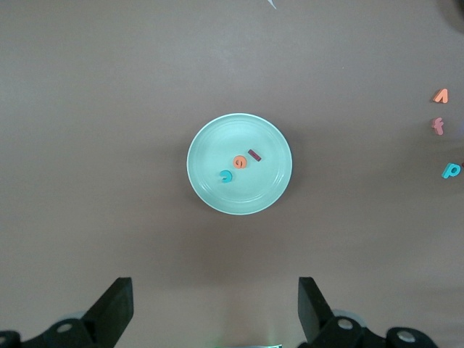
wrist-cam vertical offset from the gripper's centerline to the green plate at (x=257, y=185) ... 1.2 cm up.
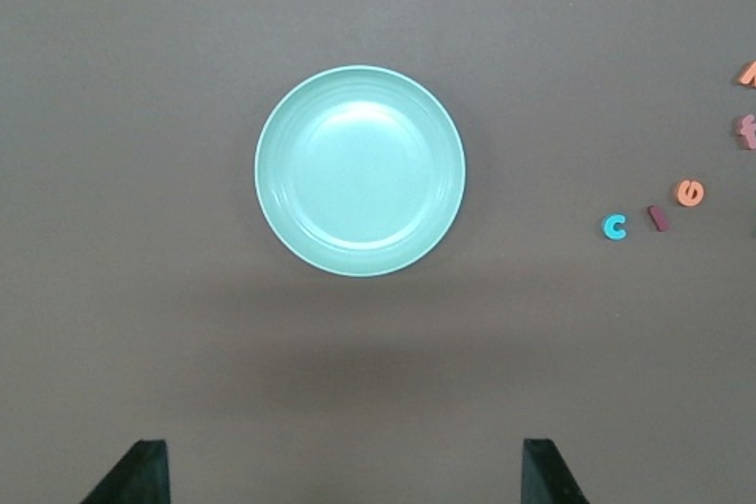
wrist-cam vertical offset from the gripper's centerline to the green plate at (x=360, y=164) ... 8.5 cm up.
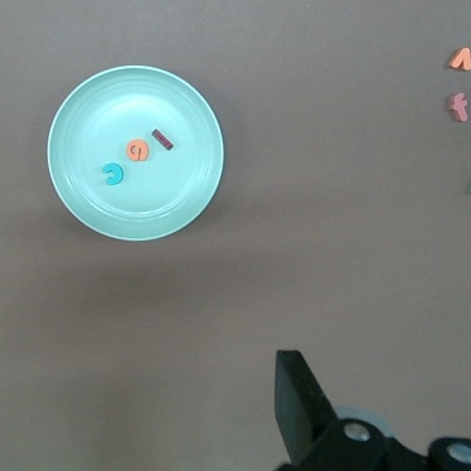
wrist-cam vertical offset from the gripper's centerline to the green plate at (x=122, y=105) ... 10.9 cm up.
